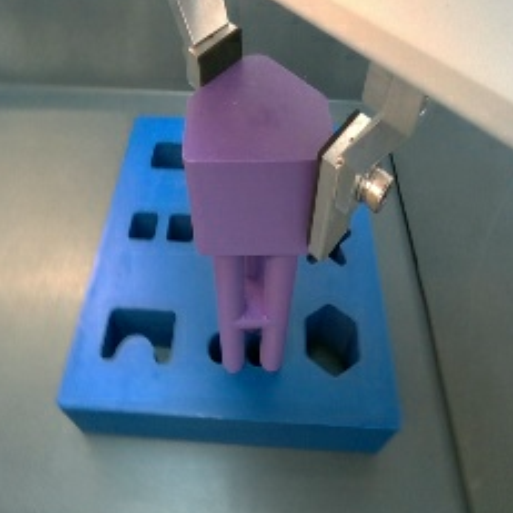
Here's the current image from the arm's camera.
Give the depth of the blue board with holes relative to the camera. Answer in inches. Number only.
9.5
